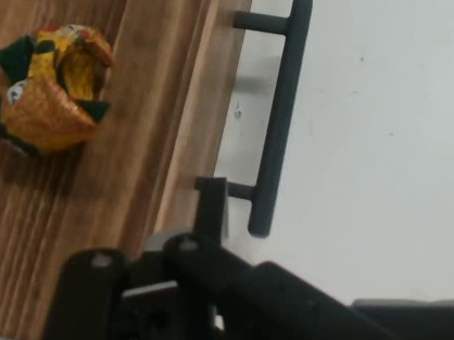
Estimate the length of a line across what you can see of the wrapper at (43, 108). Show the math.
True span ≈ 7.4 cm
Endpoints: (40, 157), (50, 27)
Span in the image = √((50 - 40)² + (157 - 27)²) = 130 px
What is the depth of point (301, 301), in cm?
10.5
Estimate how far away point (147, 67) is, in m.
0.399
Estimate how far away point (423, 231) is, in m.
0.479
